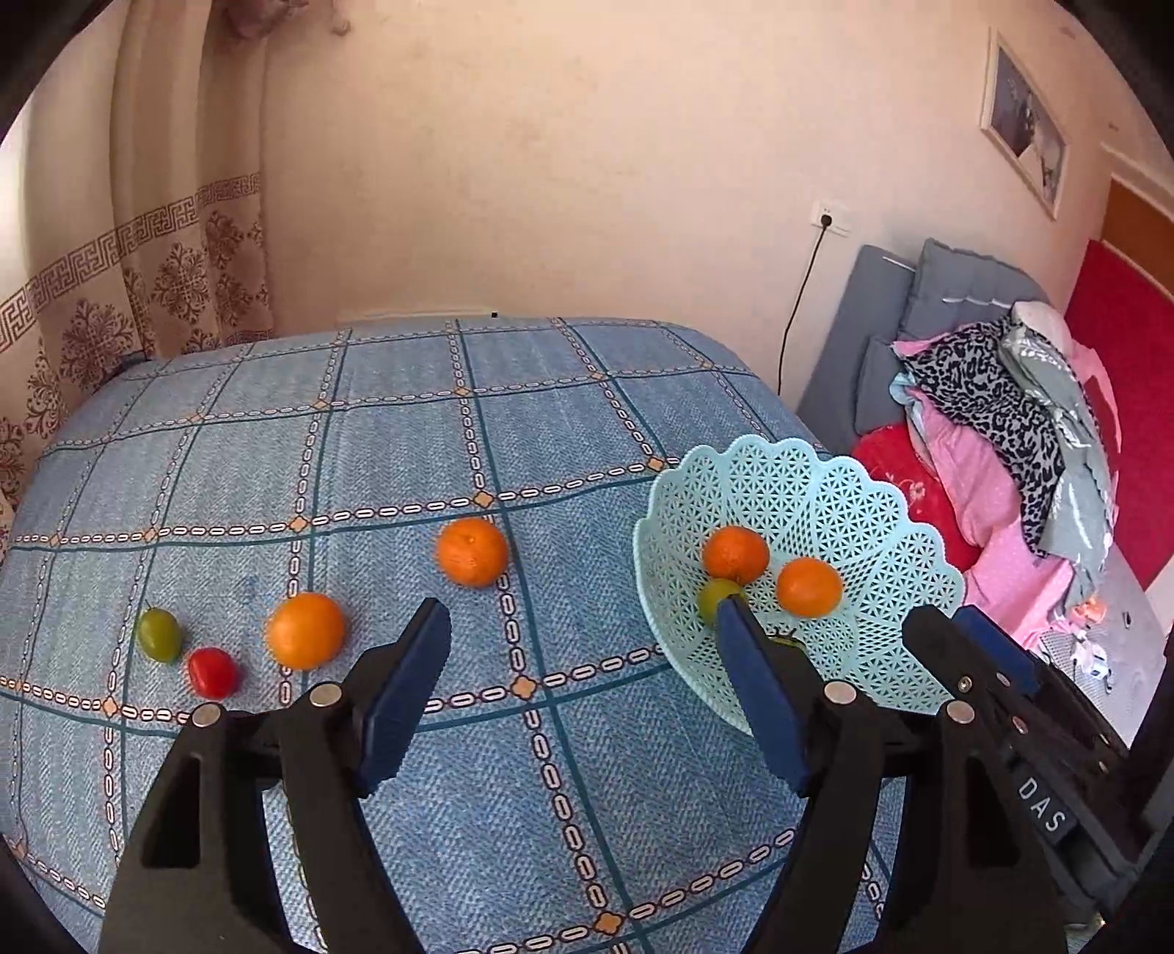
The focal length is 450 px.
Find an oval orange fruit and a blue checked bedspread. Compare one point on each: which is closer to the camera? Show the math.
Oval orange fruit: at (470, 548), depth ≈ 23.0 cm
Blue checked bedspread: at (569, 803), depth ≈ 16.8 cm
Depths: 16.8 < 23.0
Closer to the camera: blue checked bedspread
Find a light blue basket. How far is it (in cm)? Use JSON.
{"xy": [808, 505], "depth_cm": 29.2}
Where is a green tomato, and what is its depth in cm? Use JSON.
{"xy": [706, 594], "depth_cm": 23.8}
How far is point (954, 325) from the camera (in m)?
1.07
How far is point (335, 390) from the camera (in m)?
0.35
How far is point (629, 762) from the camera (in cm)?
18.8
